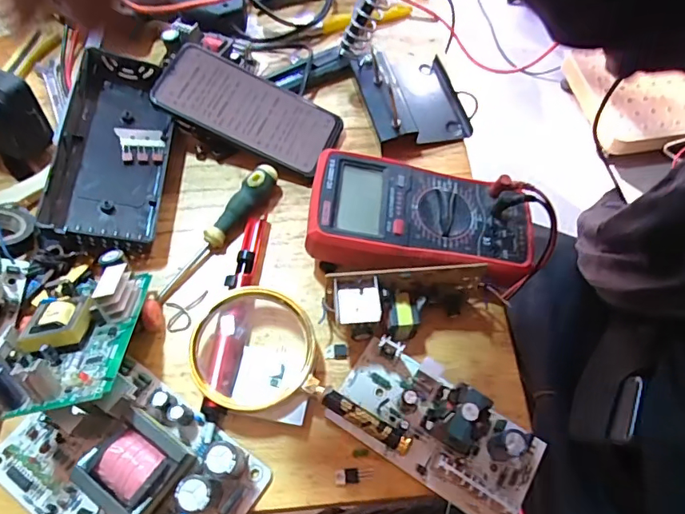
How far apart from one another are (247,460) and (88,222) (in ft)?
0.76

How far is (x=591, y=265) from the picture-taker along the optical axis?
0.42 m

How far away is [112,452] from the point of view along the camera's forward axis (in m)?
0.30

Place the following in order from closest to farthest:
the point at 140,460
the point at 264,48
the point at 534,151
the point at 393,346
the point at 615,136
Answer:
the point at 140,460 → the point at 393,346 → the point at 264,48 → the point at 615,136 → the point at 534,151

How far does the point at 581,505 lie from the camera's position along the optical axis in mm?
393

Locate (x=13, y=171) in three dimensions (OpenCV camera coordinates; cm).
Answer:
(-30.4, -7.9, 44.5)

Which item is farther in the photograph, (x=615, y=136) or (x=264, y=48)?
(x=615, y=136)

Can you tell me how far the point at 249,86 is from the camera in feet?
1.46

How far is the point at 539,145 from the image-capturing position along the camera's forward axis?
50.45 inches

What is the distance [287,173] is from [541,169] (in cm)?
109.9

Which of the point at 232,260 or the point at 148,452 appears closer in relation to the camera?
the point at 148,452

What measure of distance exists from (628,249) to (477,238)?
105 mm

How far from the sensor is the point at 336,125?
1.485 ft

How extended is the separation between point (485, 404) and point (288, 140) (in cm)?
28.0

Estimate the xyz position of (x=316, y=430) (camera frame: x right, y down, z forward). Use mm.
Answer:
(-19, 127, 348)

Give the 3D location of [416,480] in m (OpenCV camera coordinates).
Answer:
(0.052, 0.157, 0.332)

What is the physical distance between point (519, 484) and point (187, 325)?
273mm

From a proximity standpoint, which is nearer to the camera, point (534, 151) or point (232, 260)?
point (232, 260)

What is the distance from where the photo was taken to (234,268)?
400 mm

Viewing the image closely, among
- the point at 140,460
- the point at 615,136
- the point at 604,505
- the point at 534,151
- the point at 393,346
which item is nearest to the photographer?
the point at 140,460

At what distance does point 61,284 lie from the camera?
351mm

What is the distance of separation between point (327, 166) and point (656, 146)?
3.467ft

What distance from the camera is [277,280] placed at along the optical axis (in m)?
0.40
